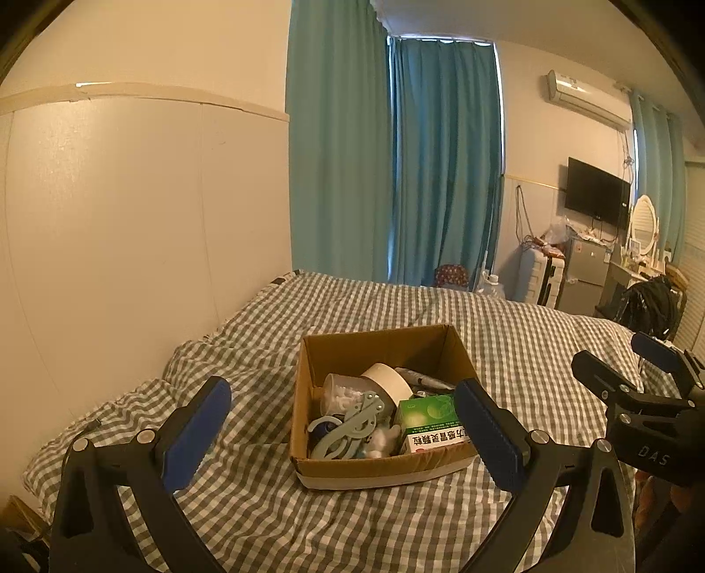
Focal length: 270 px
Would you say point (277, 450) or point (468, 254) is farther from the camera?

point (468, 254)

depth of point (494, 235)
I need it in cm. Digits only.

184.7

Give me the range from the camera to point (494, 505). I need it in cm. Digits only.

20.1

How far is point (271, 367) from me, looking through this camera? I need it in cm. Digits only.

41.4

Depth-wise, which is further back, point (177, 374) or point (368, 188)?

point (368, 188)

